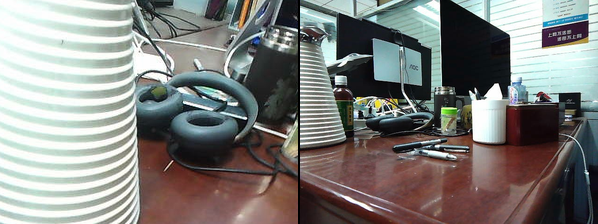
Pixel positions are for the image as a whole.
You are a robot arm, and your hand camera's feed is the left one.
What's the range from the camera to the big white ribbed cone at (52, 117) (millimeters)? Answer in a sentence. Seen from the camera, the big white ribbed cone at (52, 117) lies at a depth of 234 mm.
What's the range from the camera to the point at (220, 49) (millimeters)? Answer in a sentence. Seen from the camera, the point at (220, 49) lies at a depth of 1113 mm.
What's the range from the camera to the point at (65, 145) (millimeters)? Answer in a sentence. Seen from the camera, the point at (65, 145) lies at a depth of 241 mm.
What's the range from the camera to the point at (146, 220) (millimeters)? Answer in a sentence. Seen from the camera, the point at (146, 220) lies at a depth of 335 mm.
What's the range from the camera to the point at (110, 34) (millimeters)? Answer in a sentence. Seen from the camera, the point at (110, 34) lies at a depth of 243 mm.
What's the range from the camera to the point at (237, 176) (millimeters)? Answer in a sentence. Seen from the camera, the point at (237, 176) lies at a depth of 443 mm.
